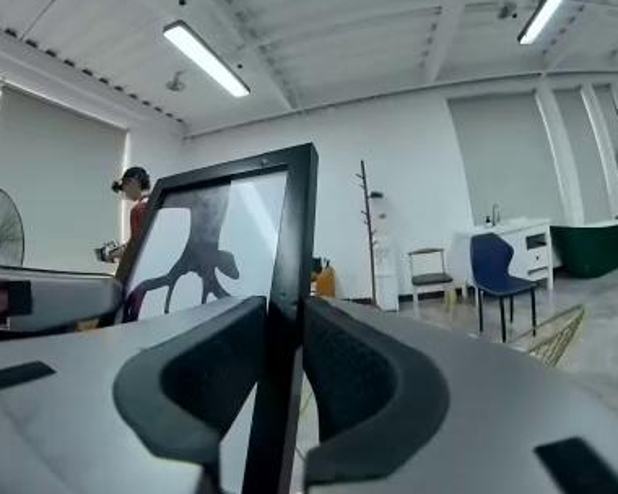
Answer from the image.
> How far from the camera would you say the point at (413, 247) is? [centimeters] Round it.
300 cm
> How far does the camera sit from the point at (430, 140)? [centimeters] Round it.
280 cm
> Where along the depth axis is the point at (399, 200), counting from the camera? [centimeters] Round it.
298 cm
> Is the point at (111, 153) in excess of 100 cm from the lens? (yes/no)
Yes
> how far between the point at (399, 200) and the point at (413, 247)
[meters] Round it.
0.61 m
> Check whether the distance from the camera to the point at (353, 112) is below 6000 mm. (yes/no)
Yes
